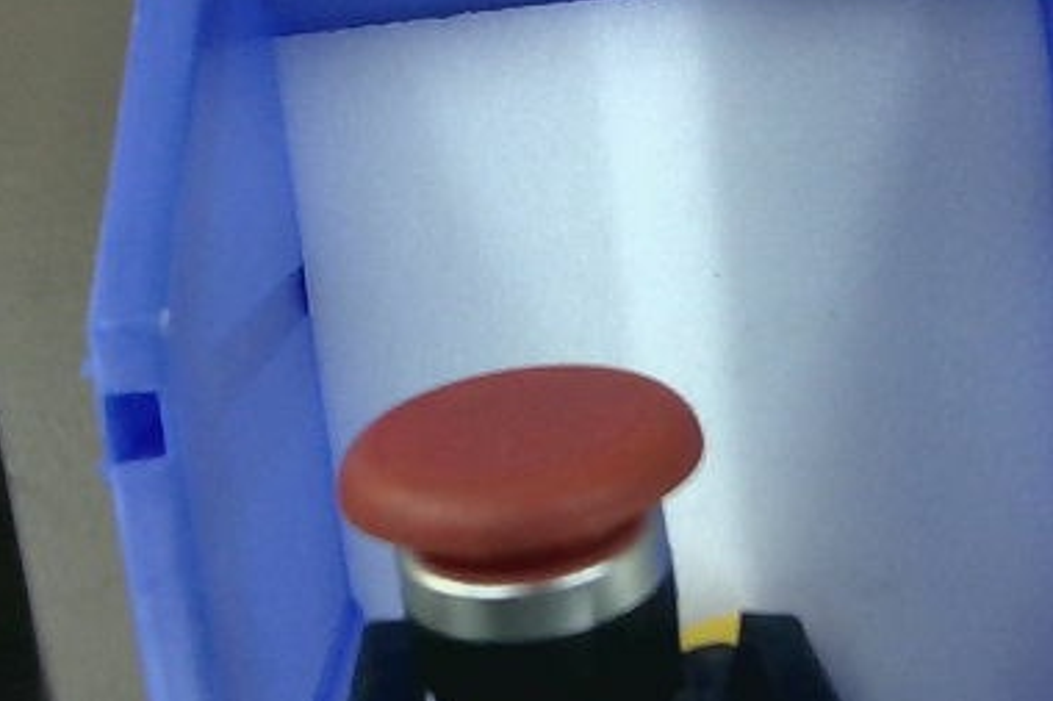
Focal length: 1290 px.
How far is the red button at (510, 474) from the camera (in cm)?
15.0
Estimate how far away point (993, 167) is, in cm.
29.2
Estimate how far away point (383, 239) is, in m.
0.30
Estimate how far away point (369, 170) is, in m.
0.29
